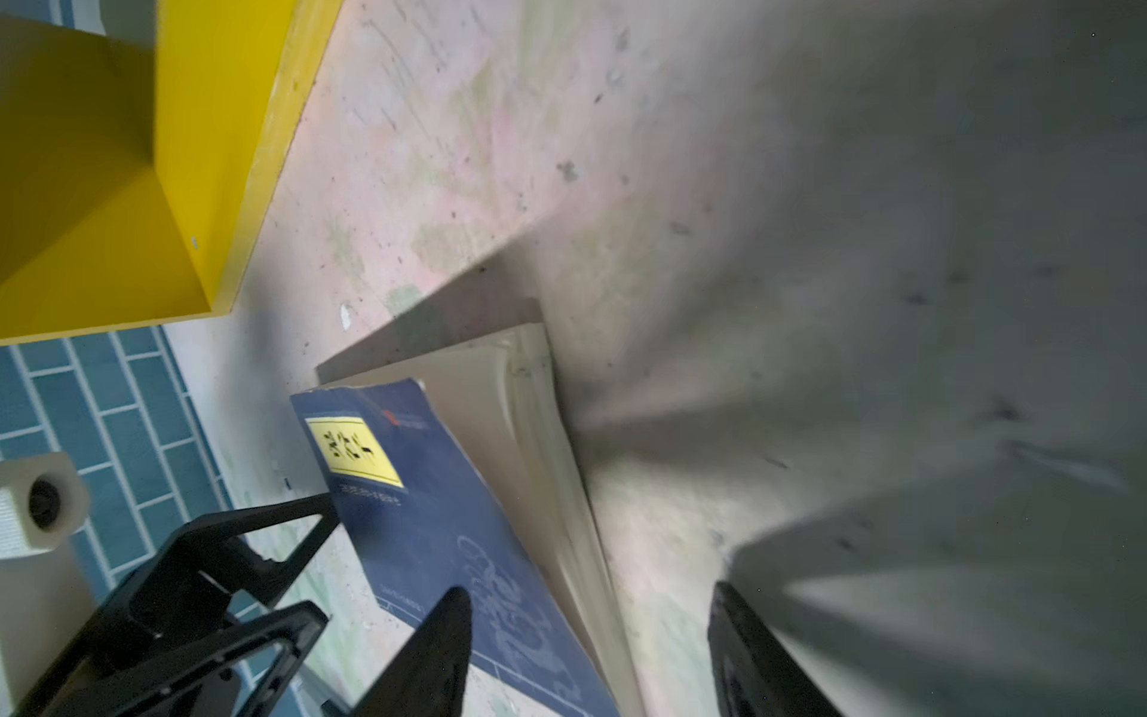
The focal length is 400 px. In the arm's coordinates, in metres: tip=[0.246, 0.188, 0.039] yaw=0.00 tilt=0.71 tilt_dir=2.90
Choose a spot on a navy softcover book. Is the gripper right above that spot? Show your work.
Navy softcover book: at (420, 511)
Where the gripper would land: (634, 549)
Offset right in the picture ~ -0.072 m
Offset up in the picture ~ -0.008 m (as if seen from straight overhead; perspective puts the point's pixel above the landing spot)
Picture right, in the arm's axes = (cos(yaw), sin(yaw)) = (cos(0.00), sin(0.00)) = (1.000, 0.000)
Picture up, in the arm's axes = (-sin(yaw), cos(yaw)) = (0.000, 1.000)
Move = offset right * picture right + offset up * picture up = -0.072 * (1.000, 0.000) + (-0.008) * (0.000, 1.000) = (-0.072, -0.008) m
New position = tip + move = (0.246, 0.188) + (-0.072, -0.008) = (0.174, 0.180) m
Distance to move = sqrt((-0.072)**2 + (-0.008)**2) = 0.072 m
Lined up (within 0.02 m)? 0.072 >= 0.02, so no
